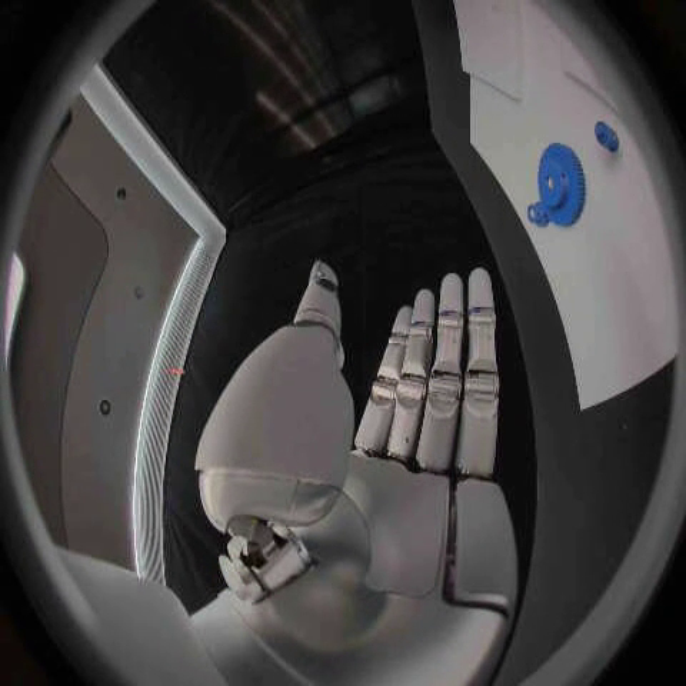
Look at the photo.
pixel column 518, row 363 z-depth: 17.2 in
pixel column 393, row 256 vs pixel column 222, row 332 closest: pixel column 393, row 256
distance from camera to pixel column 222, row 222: 58.5 in
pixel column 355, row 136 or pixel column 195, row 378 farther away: pixel column 195, row 378
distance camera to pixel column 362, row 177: 40.5 in
